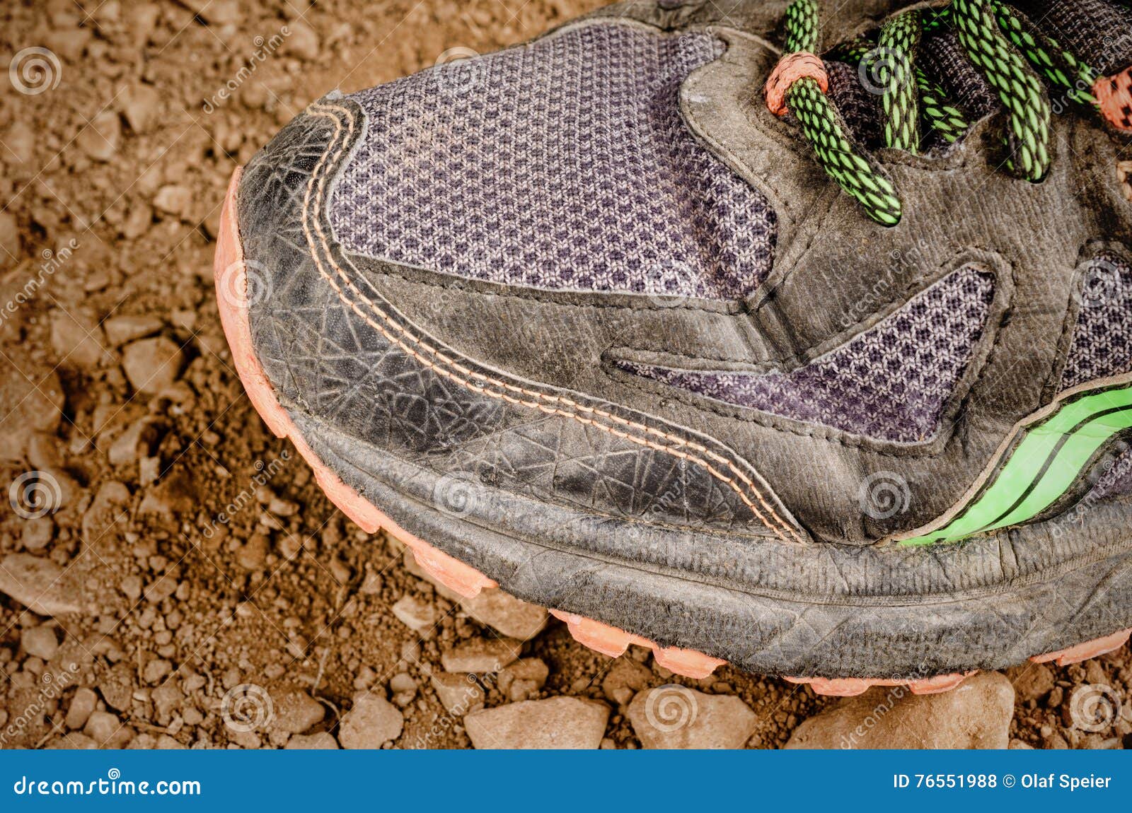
<question>Determine the distance from the spot at pixel (x=337, y=679) to the pebble @ (x=916, y=717).</question>
<answer>roughly 0.109 m</answer>
<question>Tell me the distance between the spot at pixel (x=695, y=245) and the spot at pixel (x=1089, y=614).</question>
<answer>roughly 0.092 m</answer>
<question>How far from the camera would you say the spot at pixel (x=337, y=679) is?</question>
<answer>roughly 0.256 m</answer>
